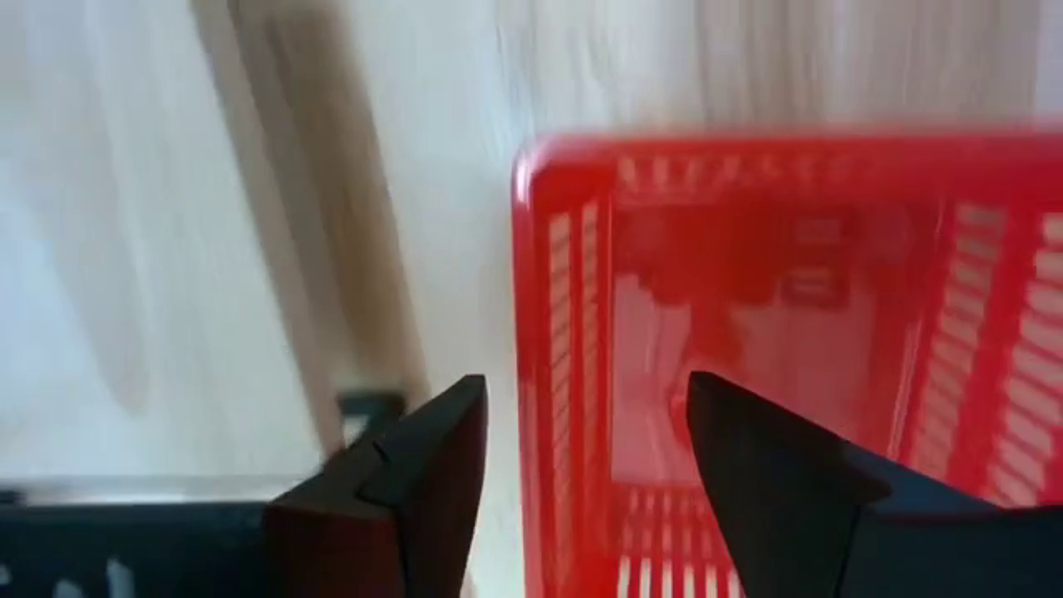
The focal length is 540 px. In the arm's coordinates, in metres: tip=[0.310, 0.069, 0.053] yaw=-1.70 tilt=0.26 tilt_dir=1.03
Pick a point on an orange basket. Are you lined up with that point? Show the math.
Orange basket: pixel (827, 268)
Going straight down, the gripper lands at: (616, 320)
Error right in the image ~ 0.059 m
Error up in the image ~ 0.019 m
Image right, in the arm's axes = (cos(yaw), sin(yaw)) = (cos(-1.70), sin(-1.70)) = (-0.129, -0.992)
Image up, in the arm's axes = (-sin(yaw), cos(yaw)) = (0.992, -0.129)
Move = error right * image right + error up * image up = 0.059 * (-0.129, -0.992) + 0.019 * (0.992, -0.129) = (0.011, -0.061) m
Target = tip + move = (0.310, 0.069) + (0.011, -0.061) = (0.321, 0.008) m
Length of the move = sqrt(0.011**2 + (-0.061)**2) = 0.062 m
Lined up (within 0.02 m)? 0.062 >= 0.02, so no
